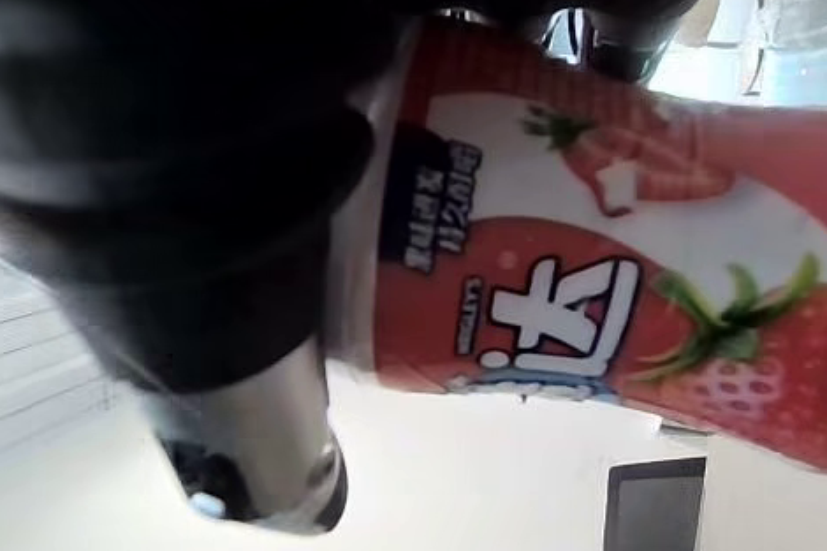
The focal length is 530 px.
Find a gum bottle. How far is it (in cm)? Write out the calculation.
Location: (655, 277)
Edges: (640, 407), (698, 104)
Apparent span = sqrt((698 - 640)**2 + (407 - 104)**2) = 309 px
Physical span ~ 4.9 cm
Depth = focal length * physical span / apparent span = 530 * 4.9 / 309 = 8.4 cm
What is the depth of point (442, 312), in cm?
8.0
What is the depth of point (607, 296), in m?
0.079
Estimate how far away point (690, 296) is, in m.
0.078
